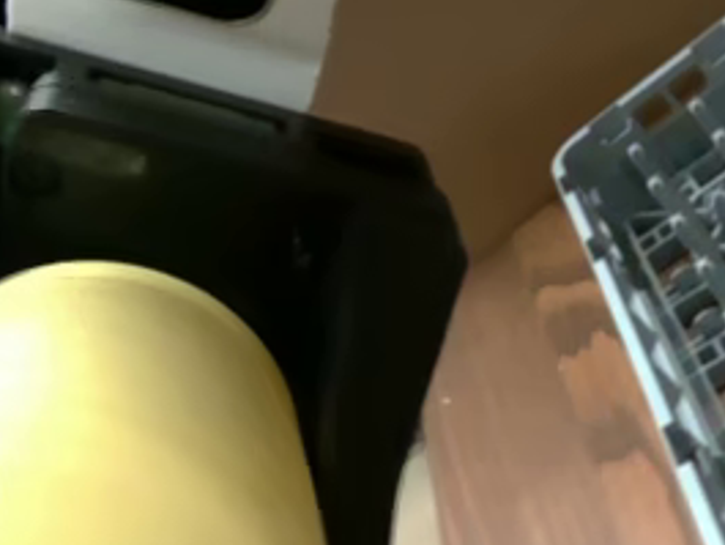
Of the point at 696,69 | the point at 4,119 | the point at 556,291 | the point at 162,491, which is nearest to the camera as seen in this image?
the point at 162,491

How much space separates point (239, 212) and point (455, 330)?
746mm

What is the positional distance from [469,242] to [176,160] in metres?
0.804

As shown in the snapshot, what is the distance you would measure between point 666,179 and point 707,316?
13.6 cm

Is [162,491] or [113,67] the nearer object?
[162,491]

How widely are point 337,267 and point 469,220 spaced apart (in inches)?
30.97

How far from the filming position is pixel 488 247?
92.1 cm

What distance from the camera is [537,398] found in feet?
2.373

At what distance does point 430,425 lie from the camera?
80.1 centimetres

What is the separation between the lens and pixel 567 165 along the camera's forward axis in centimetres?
73.1

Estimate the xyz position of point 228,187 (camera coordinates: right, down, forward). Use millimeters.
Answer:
(-20, -13, 133)

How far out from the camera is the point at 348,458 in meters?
0.133

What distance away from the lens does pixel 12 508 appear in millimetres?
62

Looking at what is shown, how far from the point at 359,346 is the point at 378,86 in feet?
2.399

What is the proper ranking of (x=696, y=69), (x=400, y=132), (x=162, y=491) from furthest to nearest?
(x=400, y=132)
(x=696, y=69)
(x=162, y=491)

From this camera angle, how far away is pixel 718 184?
68.4cm

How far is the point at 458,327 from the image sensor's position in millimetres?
870

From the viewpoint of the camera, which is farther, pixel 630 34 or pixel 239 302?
pixel 630 34

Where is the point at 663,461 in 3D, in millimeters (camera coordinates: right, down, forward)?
(200, 126, 594)

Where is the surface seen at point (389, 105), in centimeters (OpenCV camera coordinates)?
(2.5, -15.8, 85.0)

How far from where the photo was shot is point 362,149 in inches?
5.79

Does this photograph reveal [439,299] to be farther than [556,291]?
No

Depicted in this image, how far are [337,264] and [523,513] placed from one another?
563 millimetres
